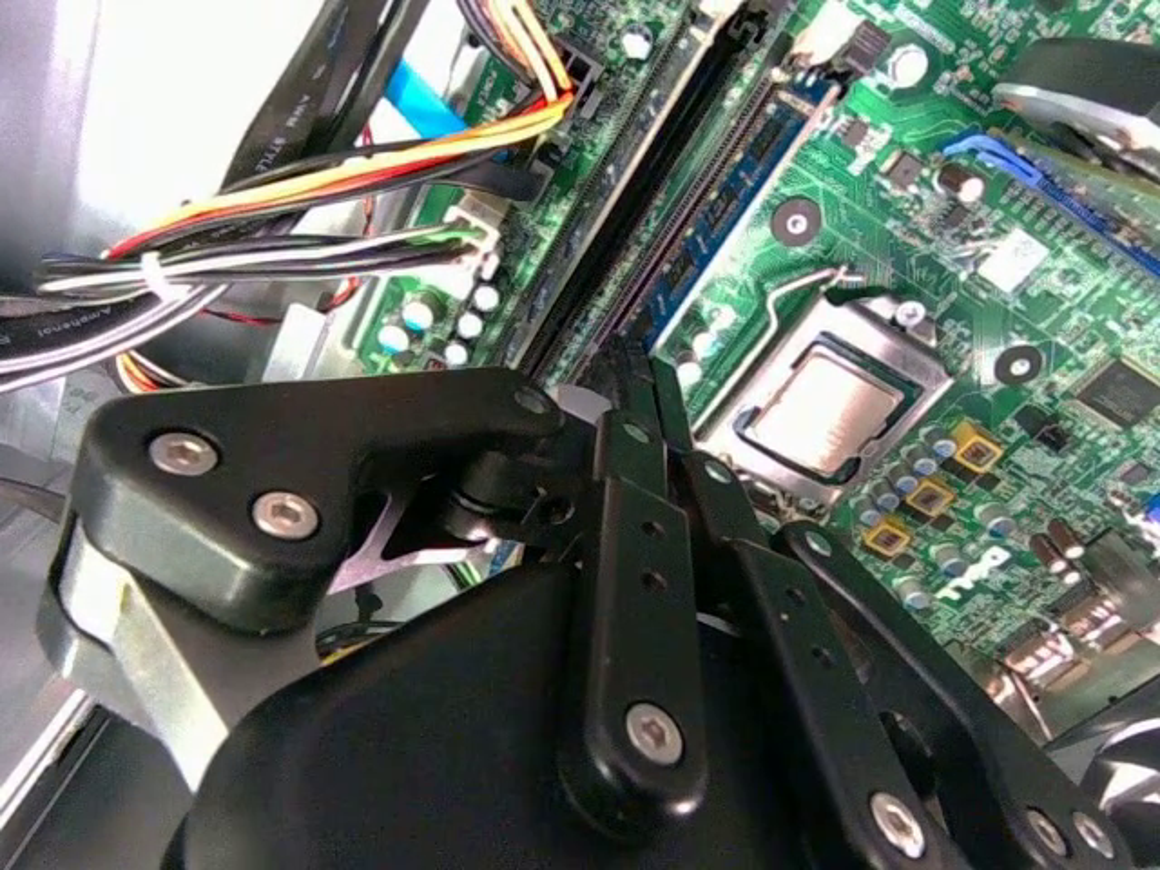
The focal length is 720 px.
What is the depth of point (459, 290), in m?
0.162
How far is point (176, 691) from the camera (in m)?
0.068
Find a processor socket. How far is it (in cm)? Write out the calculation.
Position in the image: (827, 394)
Opposite edges: (754, 478), (890, 322)
Size in the image = sqrt((890 - 754)^2 + (478 - 322)^2) = 207 px
Real size: about 5.6 cm
Distance from the camera = focal length * real size / size in the image = 720 * 5.6 / 207 = 19.5 cm
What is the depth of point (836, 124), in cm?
16.0
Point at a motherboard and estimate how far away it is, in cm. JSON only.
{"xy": [872, 216], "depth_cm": 17.1}
